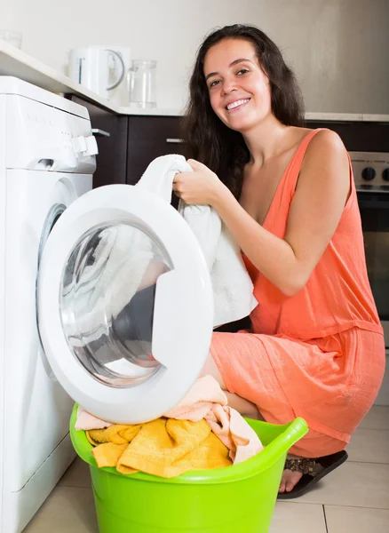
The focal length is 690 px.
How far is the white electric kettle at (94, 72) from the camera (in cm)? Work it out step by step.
Edge pixels: (68, 66), (129, 66)
Physical size ~ 22.4 cm
Apparent size = 129 - 68 = 61 px
Depth = focal length * physical size / apparent size = 690 * 22.4 / 61 = 253.4 cm
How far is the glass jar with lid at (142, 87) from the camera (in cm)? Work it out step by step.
Edge pixels: (142, 59), (142, 108)
Physical size ~ 19.0 cm
Apparent size = 108 - 59 = 49 px
Depth = focal length * physical size / apparent size = 690 * 19.0 / 49 = 267.6 cm
